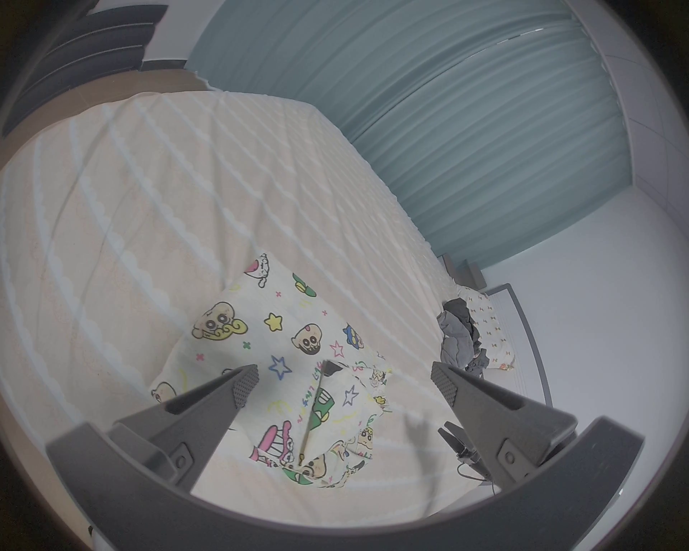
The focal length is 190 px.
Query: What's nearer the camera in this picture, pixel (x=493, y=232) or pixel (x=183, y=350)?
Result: pixel (x=183, y=350)
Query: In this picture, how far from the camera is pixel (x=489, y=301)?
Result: around 130.8 centimeters
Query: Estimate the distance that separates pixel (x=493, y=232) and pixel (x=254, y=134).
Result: around 186.1 centimeters
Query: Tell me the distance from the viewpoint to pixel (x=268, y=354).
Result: around 17.4 centimeters
